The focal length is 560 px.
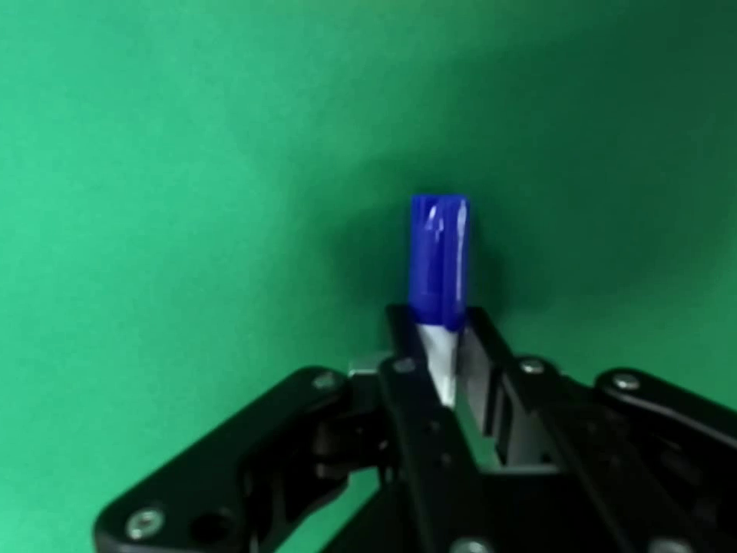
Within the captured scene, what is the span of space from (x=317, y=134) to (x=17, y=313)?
107 mm

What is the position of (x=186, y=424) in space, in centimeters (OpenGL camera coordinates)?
(-6.0, -4.9, -18.2)

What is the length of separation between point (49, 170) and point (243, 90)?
6.1 centimetres

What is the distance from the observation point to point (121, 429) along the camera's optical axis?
18.0 centimetres

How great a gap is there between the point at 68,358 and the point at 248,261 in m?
0.066

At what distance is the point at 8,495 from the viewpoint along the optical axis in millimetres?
184

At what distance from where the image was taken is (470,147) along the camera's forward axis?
16.5cm

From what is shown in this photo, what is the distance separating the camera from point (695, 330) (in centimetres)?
18.6

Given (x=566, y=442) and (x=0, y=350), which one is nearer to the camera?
(x=566, y=442)

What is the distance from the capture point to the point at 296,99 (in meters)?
0.158

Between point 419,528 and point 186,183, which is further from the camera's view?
point 186,183

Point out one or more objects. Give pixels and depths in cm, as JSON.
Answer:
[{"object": "marker", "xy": [437, 257], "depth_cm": 15.9}]

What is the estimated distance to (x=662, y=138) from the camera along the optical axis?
169 millimetres

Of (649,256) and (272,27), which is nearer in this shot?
(272,27)

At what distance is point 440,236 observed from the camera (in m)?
0.158

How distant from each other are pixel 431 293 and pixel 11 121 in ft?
0.420

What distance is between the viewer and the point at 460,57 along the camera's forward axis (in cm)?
15.9

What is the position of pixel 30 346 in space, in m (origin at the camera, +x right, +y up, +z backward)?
(-0.106, -0.022, -0.171)
